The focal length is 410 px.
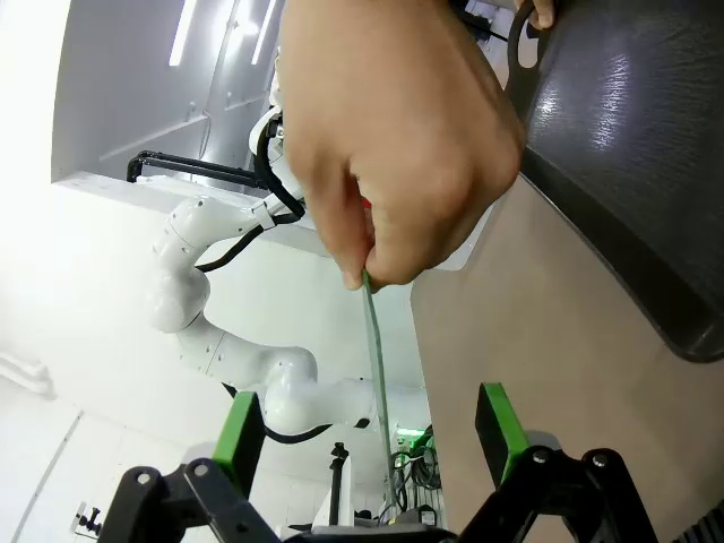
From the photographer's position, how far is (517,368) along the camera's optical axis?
0.422 metres

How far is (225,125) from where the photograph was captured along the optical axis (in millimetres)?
4506

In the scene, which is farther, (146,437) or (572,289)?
(146,437)

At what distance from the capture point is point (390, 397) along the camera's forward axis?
2.974 ft

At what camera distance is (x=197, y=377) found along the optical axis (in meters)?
2.318

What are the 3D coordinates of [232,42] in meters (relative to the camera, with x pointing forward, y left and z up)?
(3.749, 1.415, 2.575)

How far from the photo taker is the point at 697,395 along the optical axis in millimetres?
188

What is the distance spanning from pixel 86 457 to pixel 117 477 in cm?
28.5

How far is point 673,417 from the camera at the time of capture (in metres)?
0.202

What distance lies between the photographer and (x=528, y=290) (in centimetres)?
44.2

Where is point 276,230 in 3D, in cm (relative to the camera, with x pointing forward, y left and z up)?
(198.7, 42.9, 24.6)

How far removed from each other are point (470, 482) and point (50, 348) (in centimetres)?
296.5

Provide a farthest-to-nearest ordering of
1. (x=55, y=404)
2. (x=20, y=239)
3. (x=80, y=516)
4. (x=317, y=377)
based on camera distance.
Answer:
(x=55, y=404), (x=20, y=239), (x=317, y=377), (x=80, y=516)

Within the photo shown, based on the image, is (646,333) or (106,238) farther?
(106,238)

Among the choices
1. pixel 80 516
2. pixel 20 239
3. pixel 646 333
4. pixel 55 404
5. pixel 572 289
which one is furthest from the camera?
pixel 55 404

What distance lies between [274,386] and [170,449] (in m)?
2.502

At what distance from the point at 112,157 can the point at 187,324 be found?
2196 millimetres

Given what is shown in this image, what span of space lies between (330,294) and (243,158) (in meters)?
4.171

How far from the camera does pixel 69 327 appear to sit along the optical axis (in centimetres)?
214.3

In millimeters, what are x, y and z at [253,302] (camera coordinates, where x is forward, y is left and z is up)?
(2015, 551, -116)

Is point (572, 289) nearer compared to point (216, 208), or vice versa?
point (572, 289)

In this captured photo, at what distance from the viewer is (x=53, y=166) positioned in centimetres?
167.1

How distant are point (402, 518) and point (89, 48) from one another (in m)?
2.507
